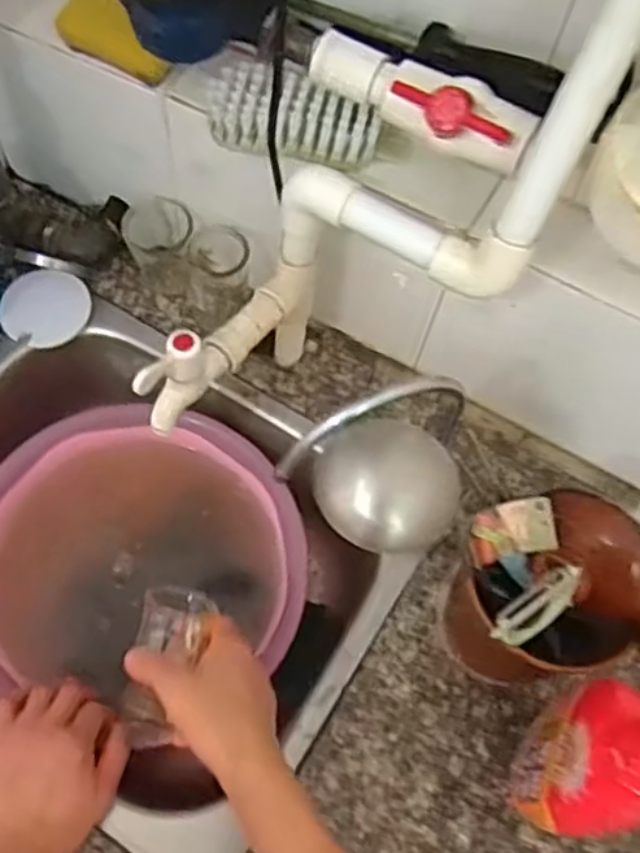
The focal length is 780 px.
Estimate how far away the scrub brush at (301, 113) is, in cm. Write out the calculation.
Edges: (209, 98), (383, 128)
Actual span across the view ≈ 12.5 cm
Apparent span = √((383 - 209)² + (128 - 98)²) = 177 px
Depth = focal length · actual span / apparent span = 780 · 12.5 / 177 = 55.1 cm
